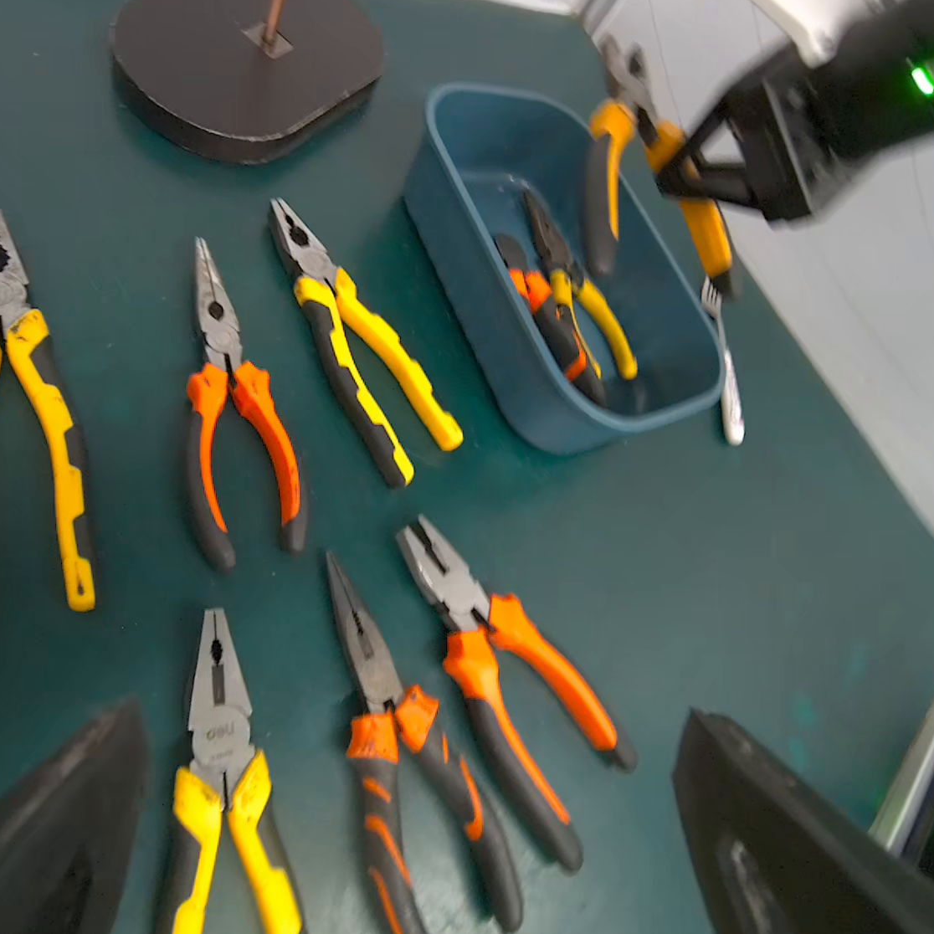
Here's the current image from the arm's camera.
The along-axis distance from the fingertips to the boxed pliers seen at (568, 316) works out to 0.337 m.
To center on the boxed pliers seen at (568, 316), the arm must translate right.
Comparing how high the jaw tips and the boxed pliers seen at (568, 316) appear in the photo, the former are lower.
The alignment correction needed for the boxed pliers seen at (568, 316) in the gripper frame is 0.113 m right and 0.030 m down.
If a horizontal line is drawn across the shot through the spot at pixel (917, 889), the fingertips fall above it.
